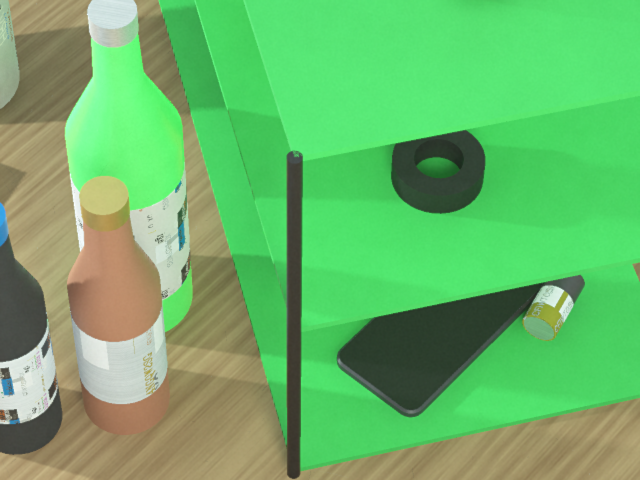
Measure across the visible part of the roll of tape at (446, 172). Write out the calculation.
Physical size ≈ 6.0 cm
Edge pixels: (392, 183), (484, 166)
Apparent size = √((484 - 392)² + (183 - 166)²) = 94 px
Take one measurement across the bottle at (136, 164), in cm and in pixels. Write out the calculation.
Physical size ≈ 7.4 cm
Edge pixels: (70, 169), (184, 162)
Apparent size = √((184 - 70)² + (169 - 162)²) = 114 px
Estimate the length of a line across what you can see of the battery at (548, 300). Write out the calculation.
Physical size ≈ 2.6 cm
Edge pixels: (537, 294), (569, 312)
Apparent size = √((569 - 537)² + (312 - 294)²) = 37 px
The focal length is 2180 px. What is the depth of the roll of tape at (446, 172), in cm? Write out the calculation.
Depth = focal length · physical size / apparent size = 2180 · 6.0 / 94 = 139.1 cm
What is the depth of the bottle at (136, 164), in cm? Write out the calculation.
Depth = focal length · physical size / apparent size = 2180 · 7.4 / 114 = 141.5 cm
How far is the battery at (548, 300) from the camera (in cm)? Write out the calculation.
Depth = focal length · physical size / apparent size = 2180 · 2.6 / 37 = 153.2 cm
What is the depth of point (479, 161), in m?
1.390
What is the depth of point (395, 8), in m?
1.265
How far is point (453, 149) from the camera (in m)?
1.404
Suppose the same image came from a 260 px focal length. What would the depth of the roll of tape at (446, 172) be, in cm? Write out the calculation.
Depth = focal length · physical size / apparent size = 260 · 6.0 / 94 = 16.6 cm
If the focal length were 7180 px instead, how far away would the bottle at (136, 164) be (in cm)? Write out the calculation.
Depth = focal length · physical size / apparent size = 7180 · 7.4 / 114 = 466.1 cm
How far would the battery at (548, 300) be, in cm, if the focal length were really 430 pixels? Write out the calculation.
Depth = focal length · physical size / apparent size = 430 · 2.6 / 37 = 30.2 cm
